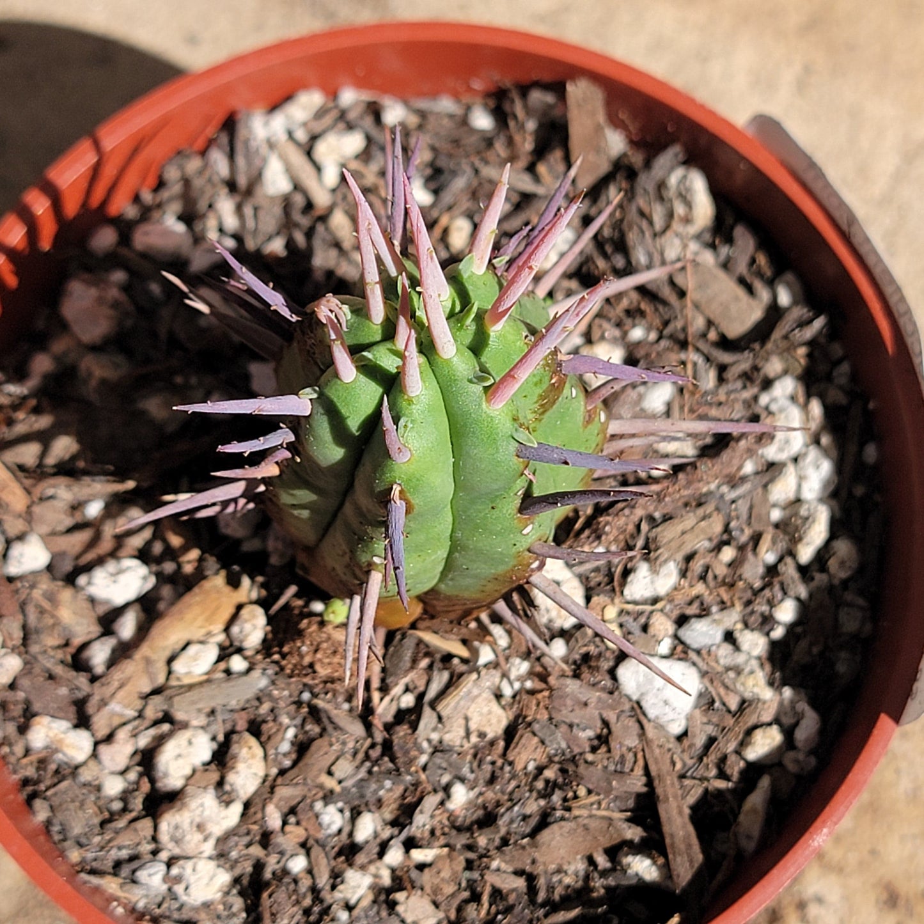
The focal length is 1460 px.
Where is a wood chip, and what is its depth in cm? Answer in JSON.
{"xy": [161, 649], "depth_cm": 16.6}
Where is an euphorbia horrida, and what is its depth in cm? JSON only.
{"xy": [431, 419], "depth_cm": 13.0}
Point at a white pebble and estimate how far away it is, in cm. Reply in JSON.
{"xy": [196, 822], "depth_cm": 15.8}
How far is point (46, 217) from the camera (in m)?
0.182
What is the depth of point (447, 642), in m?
0.168
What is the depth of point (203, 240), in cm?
19.0
